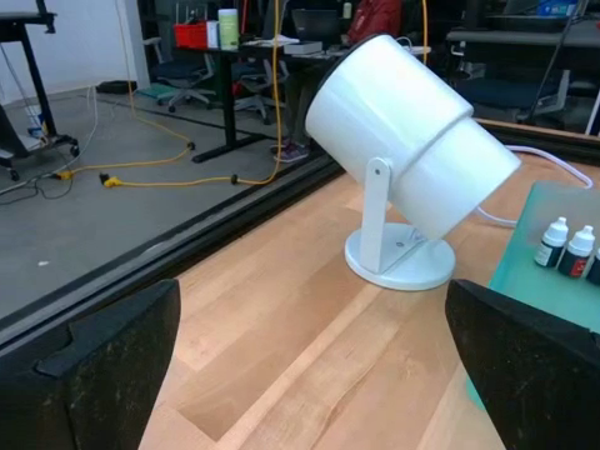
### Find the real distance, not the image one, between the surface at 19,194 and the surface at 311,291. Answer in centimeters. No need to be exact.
About 227 cm

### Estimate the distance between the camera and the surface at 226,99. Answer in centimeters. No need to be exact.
About 244 cm

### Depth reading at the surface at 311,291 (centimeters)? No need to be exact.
About 37 cm

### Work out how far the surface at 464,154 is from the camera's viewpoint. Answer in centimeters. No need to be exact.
About 30 cm

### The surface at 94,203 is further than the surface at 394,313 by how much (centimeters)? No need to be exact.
About 163 cm

